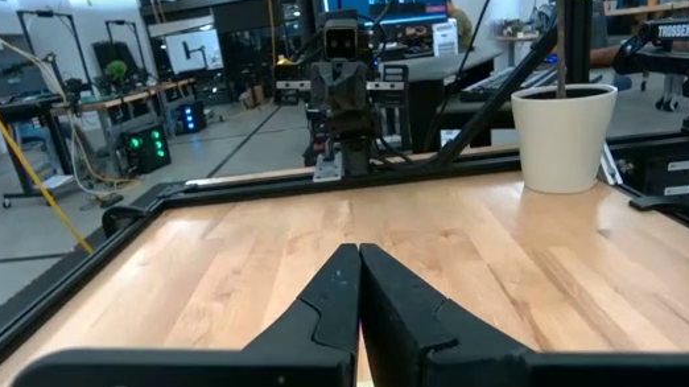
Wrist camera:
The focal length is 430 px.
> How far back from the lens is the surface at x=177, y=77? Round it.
~534 centimeters
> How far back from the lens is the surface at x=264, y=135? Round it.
~498 centimeters
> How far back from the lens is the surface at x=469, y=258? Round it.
~49 centimeters
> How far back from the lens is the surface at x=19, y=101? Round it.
~370 centimeters
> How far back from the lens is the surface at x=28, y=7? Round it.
~482 centimeters
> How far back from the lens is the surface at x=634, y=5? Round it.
~440 centimeters
